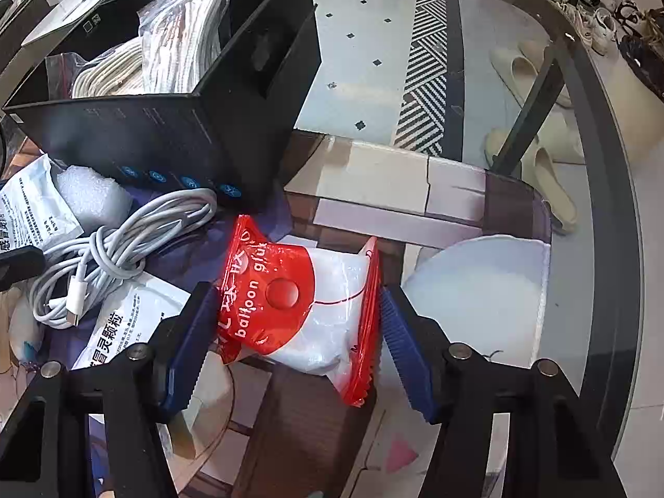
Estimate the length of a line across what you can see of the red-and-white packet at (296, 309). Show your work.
Real span ≈ 5.8 cm
Edge pixels: (221, 296), (378, 324)
Apparent span = √((378 - 221)² + (324 - 296)²) = 159 px
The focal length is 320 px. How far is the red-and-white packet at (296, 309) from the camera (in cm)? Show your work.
Depth = focal length · real span / apparent span = 320 · 5.8 / 159 = 11.7 cm
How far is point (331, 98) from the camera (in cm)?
74.8
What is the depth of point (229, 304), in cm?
11.0
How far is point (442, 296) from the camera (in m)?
0.121
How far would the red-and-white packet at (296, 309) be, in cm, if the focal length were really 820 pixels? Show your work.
Depth = focal length · real span / apparent span = 820 · 5.8 / 159 = 29.9 cm
